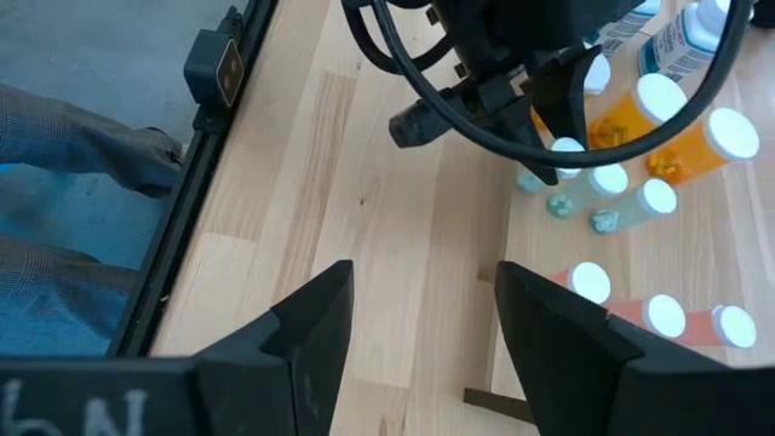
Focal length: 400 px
Question: As the picture shows it, must the bottle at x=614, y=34 be moved right or left so that it lines up with the unmoving gripper?
Answer: left

Question: Would the white cap at x=730, y=131 have to shift to the right or to the left to be centred horizontally in the shot?
Answer: left

Question: To put the white cap at x=730, y=131 at the bottle, which way in the frame must it move? Answer with up or down.
Answer: up

